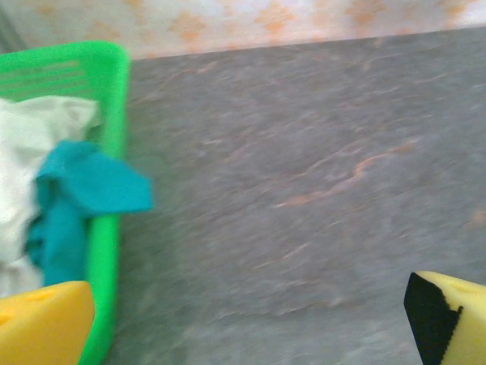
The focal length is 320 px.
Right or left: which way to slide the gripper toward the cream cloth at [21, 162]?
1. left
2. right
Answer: 1
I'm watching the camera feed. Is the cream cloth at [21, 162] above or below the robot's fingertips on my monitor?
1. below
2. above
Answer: 2
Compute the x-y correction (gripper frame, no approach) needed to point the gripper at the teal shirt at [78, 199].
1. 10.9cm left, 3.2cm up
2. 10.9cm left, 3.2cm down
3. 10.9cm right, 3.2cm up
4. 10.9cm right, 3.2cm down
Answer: 2
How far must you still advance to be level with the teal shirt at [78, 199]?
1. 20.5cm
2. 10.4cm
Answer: 2
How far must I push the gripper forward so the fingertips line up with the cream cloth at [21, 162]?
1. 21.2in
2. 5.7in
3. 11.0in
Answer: 2
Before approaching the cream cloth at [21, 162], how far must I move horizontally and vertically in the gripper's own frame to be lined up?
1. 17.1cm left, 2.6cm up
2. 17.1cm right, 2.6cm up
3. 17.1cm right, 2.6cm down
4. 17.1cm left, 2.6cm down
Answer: 4
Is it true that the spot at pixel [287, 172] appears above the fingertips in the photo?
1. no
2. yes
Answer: 2
